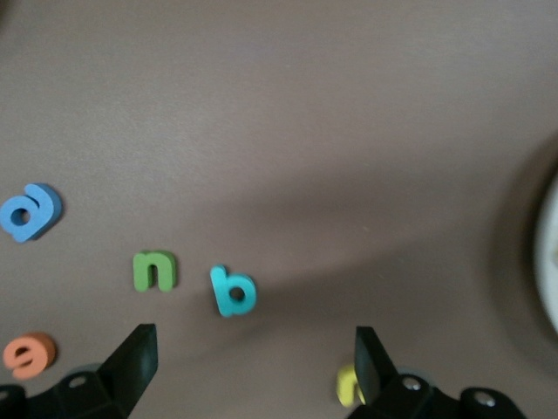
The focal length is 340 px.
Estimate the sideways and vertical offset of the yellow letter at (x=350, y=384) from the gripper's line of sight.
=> 0.057 metres to the right and 0.061 metres down in the tool frame.
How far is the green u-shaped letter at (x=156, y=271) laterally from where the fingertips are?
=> 0.067 metres to the left.
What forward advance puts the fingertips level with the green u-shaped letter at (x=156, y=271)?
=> About 0.050 metres, forward only.
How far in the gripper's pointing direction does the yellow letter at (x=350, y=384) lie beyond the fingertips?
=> The yellow letter at (x=350, y=384) is 0.050 metres ahead.
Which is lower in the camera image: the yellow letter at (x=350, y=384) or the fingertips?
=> The yellow letter at (x=350, y=384) is lower in the camera image.
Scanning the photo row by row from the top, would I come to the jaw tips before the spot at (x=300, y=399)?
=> Yes.
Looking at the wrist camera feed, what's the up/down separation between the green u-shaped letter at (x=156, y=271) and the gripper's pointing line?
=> Shift 0.017 metres up to line up.
